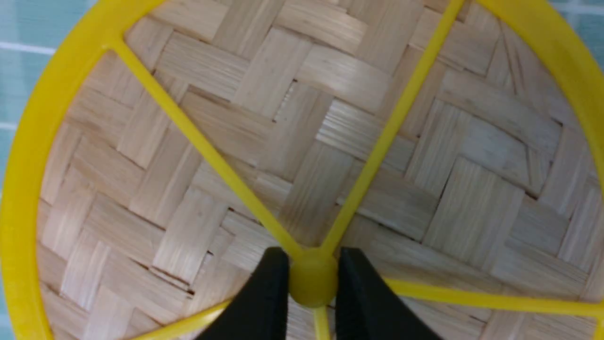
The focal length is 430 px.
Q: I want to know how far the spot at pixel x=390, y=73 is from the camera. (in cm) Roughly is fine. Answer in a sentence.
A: The camera is 14 cm from the spot at pixel x=390, y=73.
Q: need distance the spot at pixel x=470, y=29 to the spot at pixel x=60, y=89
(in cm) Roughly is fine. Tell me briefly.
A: Approximately 14 cm.
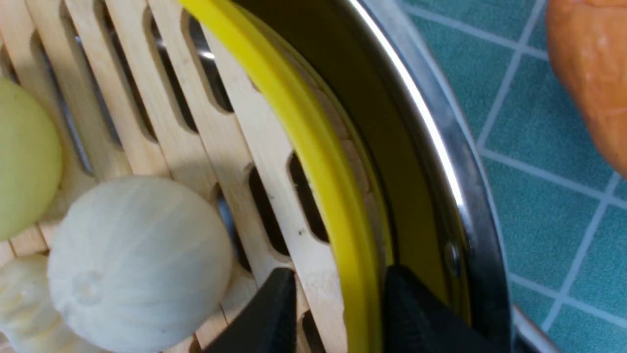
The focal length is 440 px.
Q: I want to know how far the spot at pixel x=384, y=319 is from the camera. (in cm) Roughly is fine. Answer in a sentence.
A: The camera is 11 cm from the spot at pixel x=384, y=319.
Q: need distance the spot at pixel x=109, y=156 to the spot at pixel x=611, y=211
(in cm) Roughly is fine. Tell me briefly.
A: Approximately 17 cm.
